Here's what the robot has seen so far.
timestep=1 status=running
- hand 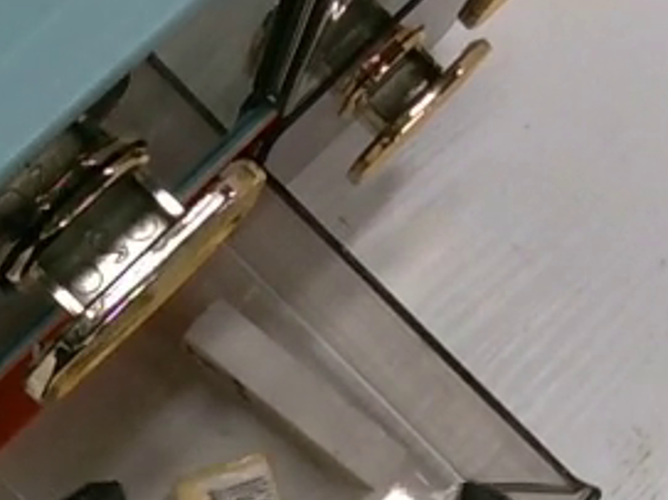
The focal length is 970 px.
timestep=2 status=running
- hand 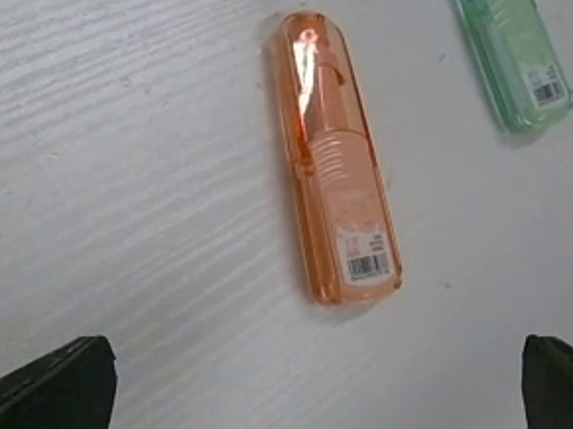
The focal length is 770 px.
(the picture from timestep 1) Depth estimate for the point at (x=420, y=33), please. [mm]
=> 205 mm
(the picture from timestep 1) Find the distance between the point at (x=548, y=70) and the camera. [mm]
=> 266 mm
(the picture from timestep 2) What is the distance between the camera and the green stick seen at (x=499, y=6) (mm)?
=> 251 mm
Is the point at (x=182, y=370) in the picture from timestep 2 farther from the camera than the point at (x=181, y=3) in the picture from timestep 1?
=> Yes
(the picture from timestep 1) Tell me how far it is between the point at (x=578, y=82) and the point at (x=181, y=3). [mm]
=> 192 mm
